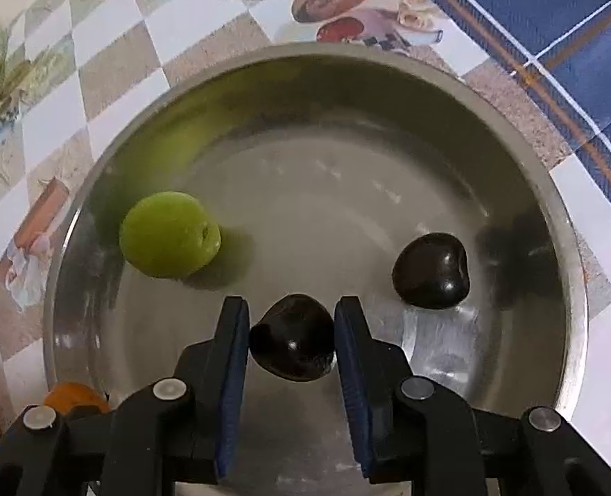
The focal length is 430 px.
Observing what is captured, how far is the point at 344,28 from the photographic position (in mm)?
207

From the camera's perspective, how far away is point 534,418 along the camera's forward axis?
7.2cm

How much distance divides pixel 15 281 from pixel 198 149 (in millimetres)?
168

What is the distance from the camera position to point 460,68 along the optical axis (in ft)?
0.594

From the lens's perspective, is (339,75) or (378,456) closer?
(378,456)

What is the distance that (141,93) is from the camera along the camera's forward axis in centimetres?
24.2

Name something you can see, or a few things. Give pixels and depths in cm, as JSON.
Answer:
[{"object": "plum", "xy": [293, 338], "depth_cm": 12.1}, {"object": "bowl", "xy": [560, 251], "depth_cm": 12.4}]

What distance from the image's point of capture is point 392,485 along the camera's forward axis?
5.95 inches

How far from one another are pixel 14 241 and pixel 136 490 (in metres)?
0.271

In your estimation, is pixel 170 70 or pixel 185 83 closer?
pixel 185 83

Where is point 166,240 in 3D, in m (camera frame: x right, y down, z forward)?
(-0.059, -0.002, 0.175)

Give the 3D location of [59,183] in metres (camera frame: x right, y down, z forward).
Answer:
(-0.164, -0.039, 0.248)

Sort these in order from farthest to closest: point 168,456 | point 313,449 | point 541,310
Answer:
point 313,449
point 541,310
point 168,456

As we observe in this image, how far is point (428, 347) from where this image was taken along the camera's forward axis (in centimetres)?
16.2

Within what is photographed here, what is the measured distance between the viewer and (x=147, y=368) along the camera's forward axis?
0.195 metres

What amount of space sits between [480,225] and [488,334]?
4.3 centimetres

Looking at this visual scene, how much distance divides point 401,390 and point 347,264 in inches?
3.98

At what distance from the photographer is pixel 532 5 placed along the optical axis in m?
0.174
